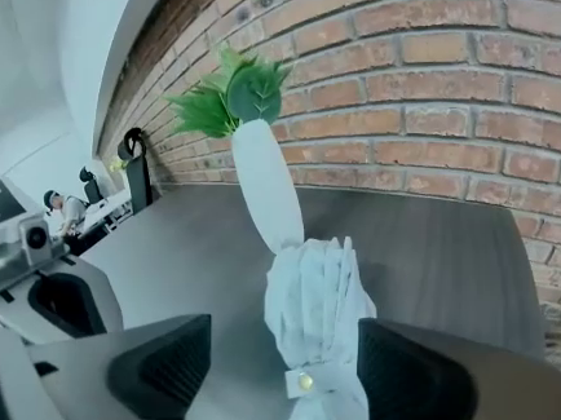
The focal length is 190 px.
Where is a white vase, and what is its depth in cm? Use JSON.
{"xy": [264, 178], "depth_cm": 25.1}
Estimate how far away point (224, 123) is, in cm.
21.2
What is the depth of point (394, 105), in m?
0.28
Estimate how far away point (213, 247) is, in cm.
40.3
